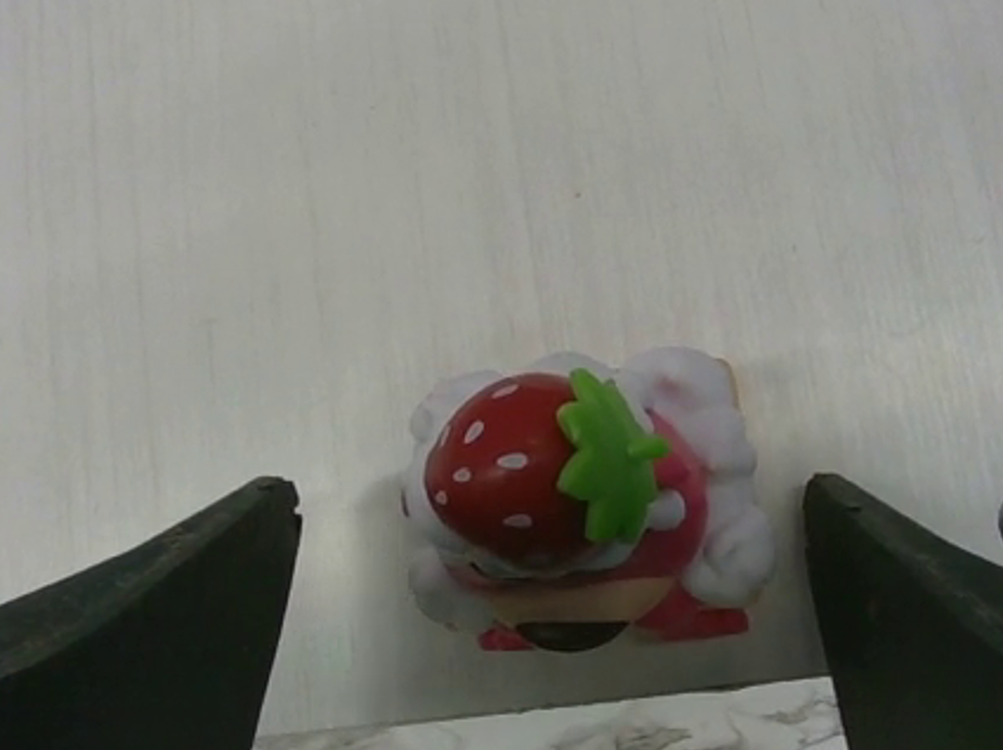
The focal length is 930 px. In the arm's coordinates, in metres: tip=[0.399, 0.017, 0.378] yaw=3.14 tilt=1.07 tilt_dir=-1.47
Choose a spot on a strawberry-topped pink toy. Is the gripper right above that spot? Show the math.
Strawberry-topped pink toy: at (581, 503)
Going straight down, the gripper lands at: (546, 495)
Offset right in the picture ≈ 0.016 m
Offset up in the picture ≈ -0.004 m
Picture right, in the arm's axes = (cos(yaw), sin(yaw)) = (cos(3.14), sin(3.14)) = (-1.000, 0.002)
Picture up, in the arm's axes = (-sin(yaw), cos(yaw)) = (-0.002, -1.000)
Move = offset right × picture right + offset up × picture up = 0.016 × (-1.000, 0.002) + (-0.004) × (-0.002, -1.000) = (-0.016, 0.004) m
Target = tip + move = (0.399, 0.017) + (-0.016, 0.004) = (0.383, 0.021) m
Distance to move = √((-0.016)² + 0.004²) = 0.016 m
Lined up (within 0.02 m)? 0.016 < 0.02, so yes
